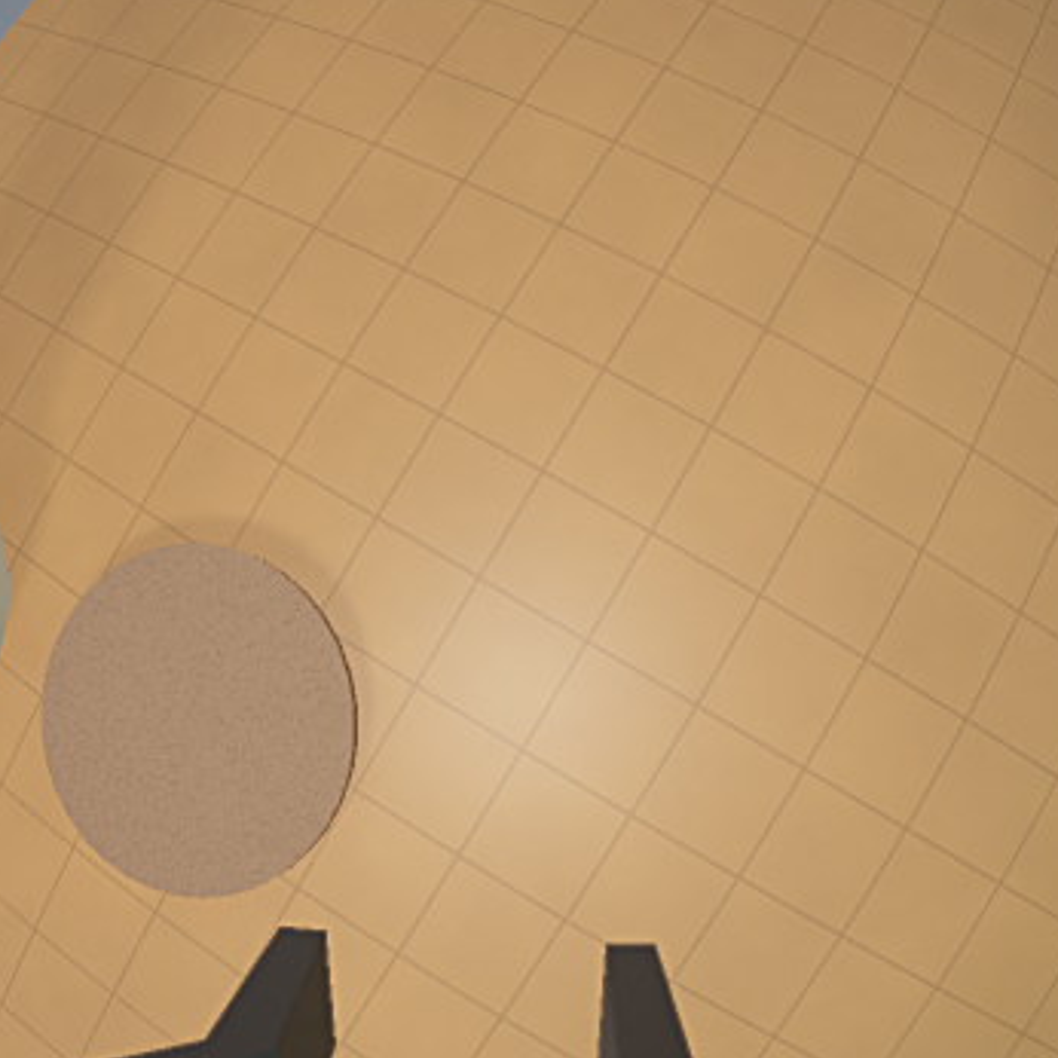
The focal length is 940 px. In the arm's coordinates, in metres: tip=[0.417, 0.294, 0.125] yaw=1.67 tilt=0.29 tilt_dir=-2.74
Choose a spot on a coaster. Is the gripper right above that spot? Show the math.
Coaster: pixel (200, 720)
Where the gripper would land: (540, 858)
Error right in the image: about -0.096 m
Error up in the image: about 0.033 m
Image right, in the arm's axes = (cos(yaw), sin(yaw)) = (cos(1.67), sin(1.67)) = (-0.099, 0.995)
Image up, in the arm's axes = (-sin(yaw), cos(yaw)) = (-0.995, -0.099)
Move = error right * image right + error up * image up = -0.096 * (-0.099, 0.995) + 0.033 * (-0.995, -0.099) = (-0.023, -0.099) m
New position = tip + move = (0.417, 0.294) + (-0.023, -0.099) = (0.394, 0.195) m
Length of the move = sqrt((-0.023)^2 + (-0.099)^2) = 0.102 m
Lined up (within 0.02 m)? 0.102 >= 0.02, so no
